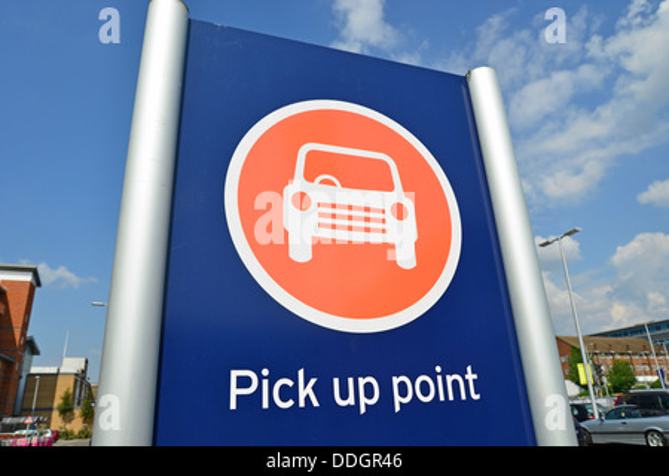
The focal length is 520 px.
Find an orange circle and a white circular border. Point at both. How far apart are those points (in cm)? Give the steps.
Orange circle: at (342, 261), depth ≈ 174.6 cm
White circular border: at (287, 296), depth ≈ 164.4 cm
Gap in the image plane ≈ 20.6 cm
Depth gap = 174.6 - 164.4 = 10.2 cm
Distance = √(gap in the image plane² + depth gap²) = √(20.6² + 10.2²) = 23.0 cm
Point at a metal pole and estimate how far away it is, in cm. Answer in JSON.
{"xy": [521, 267], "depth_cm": 191.5}
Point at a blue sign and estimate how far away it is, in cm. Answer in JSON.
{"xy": [330, 256], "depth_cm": 173.4}
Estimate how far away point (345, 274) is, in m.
1.740
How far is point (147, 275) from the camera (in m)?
1.494
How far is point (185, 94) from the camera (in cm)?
174.9
